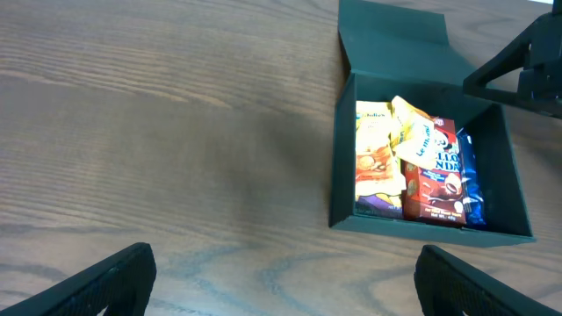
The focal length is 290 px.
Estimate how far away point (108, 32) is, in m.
0.434
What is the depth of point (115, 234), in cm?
32.5
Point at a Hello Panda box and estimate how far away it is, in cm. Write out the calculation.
Position in the image: (434, 194)
Opposite edges: (404, 172), (459, 172)
Apparent size = 459 - 404 = 55 px
True size ≈ 6.6 cm
Distance from the camera = focal length * true size / apparent size = 290 * 6.6 / 55 = 34.8 cm
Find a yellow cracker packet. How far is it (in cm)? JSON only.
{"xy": [413, 145], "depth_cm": 34.1}
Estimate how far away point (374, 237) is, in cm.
35.5
